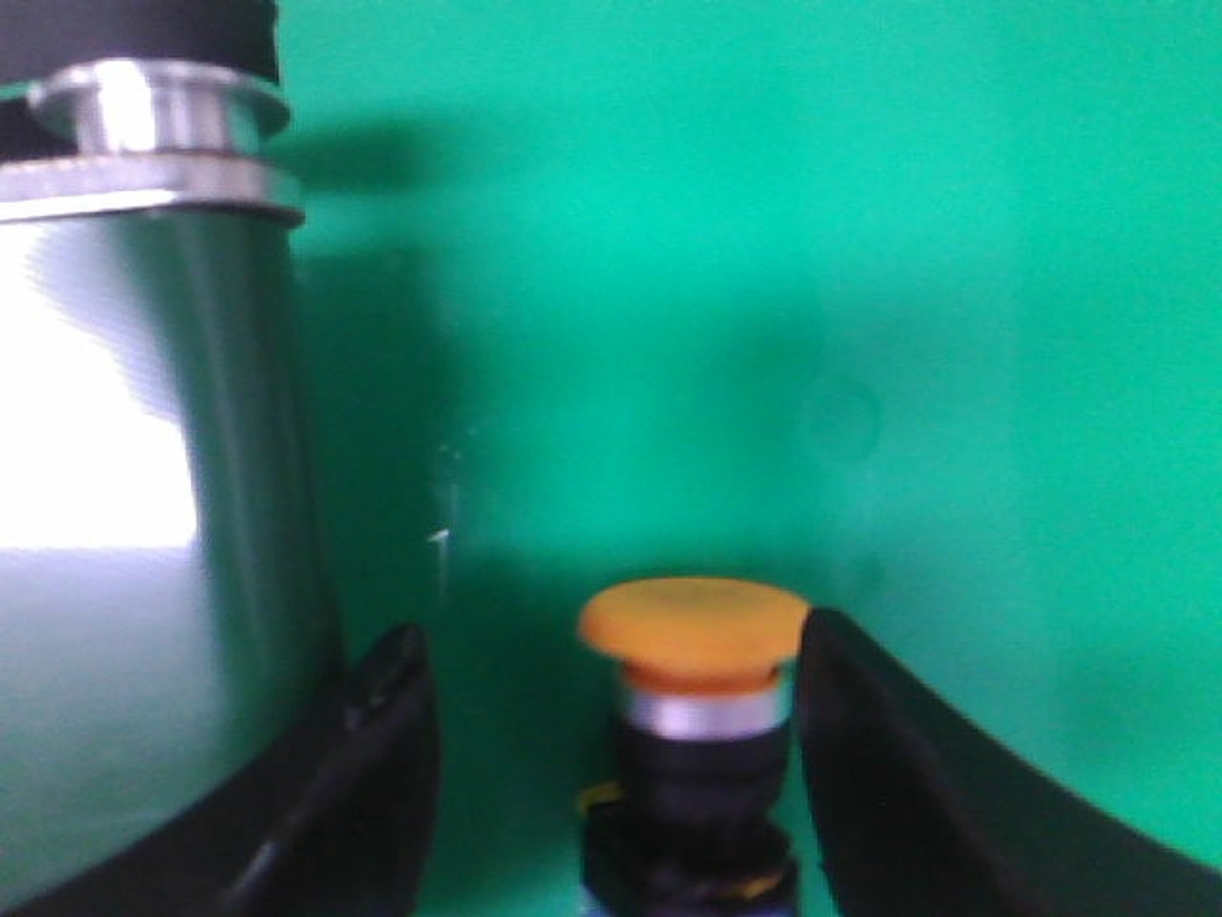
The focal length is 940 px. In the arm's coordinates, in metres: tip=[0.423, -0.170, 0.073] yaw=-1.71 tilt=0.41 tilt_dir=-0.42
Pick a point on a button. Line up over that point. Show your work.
Button: pixel (690, 660)
Going straight down, the gripper lands at: (615, 669)
Offset right in the image: about 0.010 m
Offset up in the image: about 0.002 m
Image right, in the arm's axes = (cos(yaw), sin(yaw)) = (cos(-1.71), sin(-1.71)) = (-0.139, -0.990)
Image up, in the arm's axes = (-sin(yaw), cos(yaw)) = (0.990, -0.139)
Move = offset right * image right + offset up * image up = 0.010 * (-0.139, -0.990) + 0.002 * (0.990, -0.139) = (0.001, -0.010) m
New position = tip + move = (0.423, -0.170) + (0.001, -0.010) = (0.424, -0.180) m
Distance to move = sqrt(0.001^2 + (-0.010)^2) = 0.010 m
Lined up before the move (within 0.02 m)? 0.010 < 0.02, so yes
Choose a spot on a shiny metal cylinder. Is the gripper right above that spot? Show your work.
Shiny metal cylinder: pixel (132, 480)
Going straight down, the gripper lands at: (615, 669)
Offset right in the image: about -0.056 m
Offset up in the image: about 0.029 m
Image right, in the arm's axes = (cos(yaw), sin(yaw)) = (cos(-1.71), sin(-1.71)) = (-0.139, -0.990)
Image up, in the arm's axes = (-sin(yaw), cos(yaw)) = (0.990, -0.139)
Move = offset right * image right + offset up * image up = -0.056 * (-0.139, -0.990) + 0.029 * (0.990, -0.139) = (0.036, 0.051) m
New position = tip + move = (0.423, -0.170) + (0.036, 0.051) = (0.459, -0.119) m
Distance to move = sqrt(0.036^2 + 0.051^2) = 0.062 m
Lined up (within 0.02 m)? 0.062 >= 0.02, so no
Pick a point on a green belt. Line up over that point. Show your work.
Green belt: pixel (766, 289)
Going straight down, the gripper lands at: (615, 669)
Offset right in the image: about 0.030 m
Offset up in the image: about 0.059 m
Image right, in the arm's axes = (cos(yaw), sin(yaw)) = (cos(-1.71), sin(-1.71)) = (-0.139, -0.990)
Image up, in the arm's axes = (-sin(yaw), cos(yaw)) = (0.990, -0.139)
Move = offset right * image right + offset up * image up = 0.030 * (-0.139, -0.990) + 0.059 * (0.990, -0.139) = (0.054, -0.038) m
New position = tip + move = (0.423, -0.170) + (0.054, -0.038) = (0.477, -0.208) m
Distance to move = sqrt(0.054^2 + (-0.038)^2) = 0.066 m
Lined up before the move (within 0.02 m)? 0.066 >= 0.02, so no
